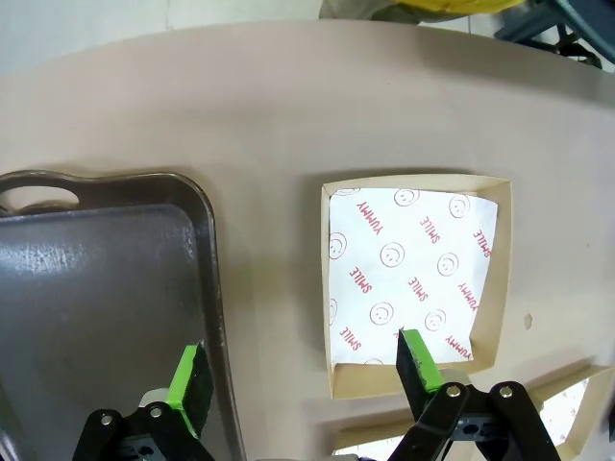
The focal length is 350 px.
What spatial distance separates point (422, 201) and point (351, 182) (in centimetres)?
5.3

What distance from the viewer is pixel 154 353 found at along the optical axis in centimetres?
23.1

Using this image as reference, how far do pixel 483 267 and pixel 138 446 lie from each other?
0.252m

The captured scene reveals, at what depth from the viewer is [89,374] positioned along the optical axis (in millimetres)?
230

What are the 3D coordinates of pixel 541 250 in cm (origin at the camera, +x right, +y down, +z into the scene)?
(20.0, 1.3, 25.0)

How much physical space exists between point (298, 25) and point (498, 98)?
160 millimetres

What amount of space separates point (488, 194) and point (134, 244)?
258mm

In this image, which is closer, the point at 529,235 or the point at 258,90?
the point at 258,90

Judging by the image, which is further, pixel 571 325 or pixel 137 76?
pixel 571 325

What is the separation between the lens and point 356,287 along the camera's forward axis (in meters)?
0.239

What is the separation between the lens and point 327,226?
0.746ft

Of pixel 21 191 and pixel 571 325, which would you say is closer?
pixel 21 191

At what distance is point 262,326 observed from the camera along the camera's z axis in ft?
0.782

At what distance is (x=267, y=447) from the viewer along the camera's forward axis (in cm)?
25.6

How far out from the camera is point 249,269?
231mm

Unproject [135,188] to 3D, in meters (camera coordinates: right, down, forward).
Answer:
(-0.108, -0.029, 0.199)

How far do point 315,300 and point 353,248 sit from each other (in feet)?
0.145

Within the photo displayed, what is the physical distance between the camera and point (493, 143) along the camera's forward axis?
0.233 meters

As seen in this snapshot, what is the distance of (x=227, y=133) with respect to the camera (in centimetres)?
21.7

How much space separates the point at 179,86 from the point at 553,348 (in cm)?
39.5

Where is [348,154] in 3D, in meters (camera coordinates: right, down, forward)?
(0.027, -0.054, 0.225)
